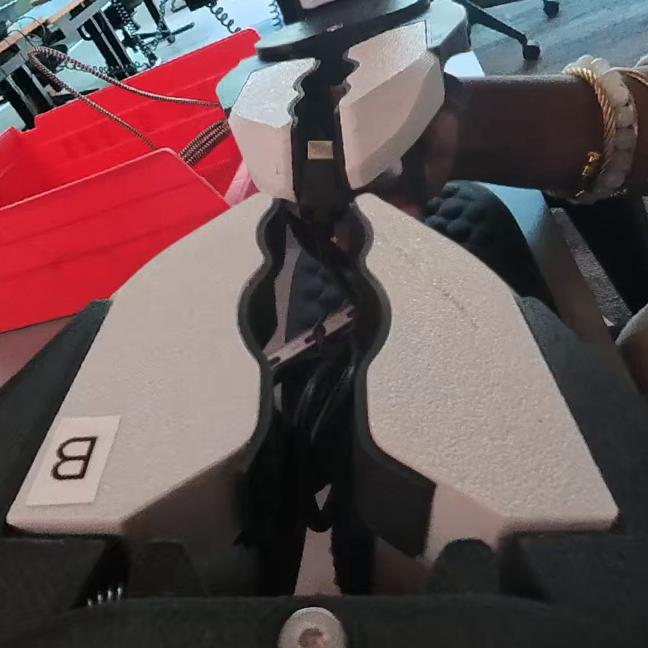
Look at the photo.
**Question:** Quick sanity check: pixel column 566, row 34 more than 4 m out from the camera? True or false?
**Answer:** False

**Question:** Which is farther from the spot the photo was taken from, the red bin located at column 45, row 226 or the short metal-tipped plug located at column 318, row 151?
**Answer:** The red bin

